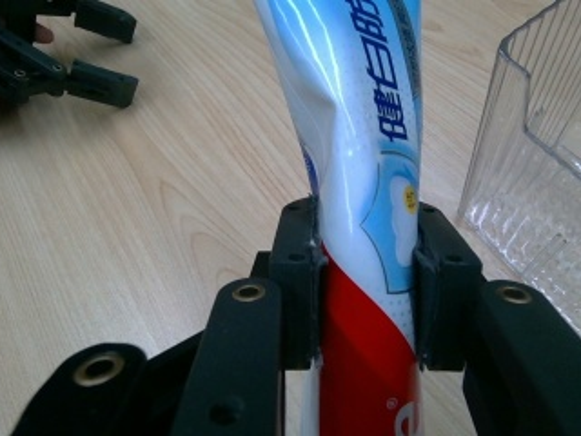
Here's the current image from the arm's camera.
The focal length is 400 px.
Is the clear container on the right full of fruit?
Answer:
No, no fruit is visible.
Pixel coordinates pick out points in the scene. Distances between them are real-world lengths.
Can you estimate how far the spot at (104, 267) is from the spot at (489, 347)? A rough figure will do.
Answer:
218 millimetres or so.
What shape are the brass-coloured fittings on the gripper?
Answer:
Round rings
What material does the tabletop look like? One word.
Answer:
Wood
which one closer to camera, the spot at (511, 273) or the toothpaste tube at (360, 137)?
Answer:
the toothpaste tube at (360, 137)
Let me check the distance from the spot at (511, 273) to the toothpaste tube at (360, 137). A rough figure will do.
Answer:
About 150 millimetres, straight-line.
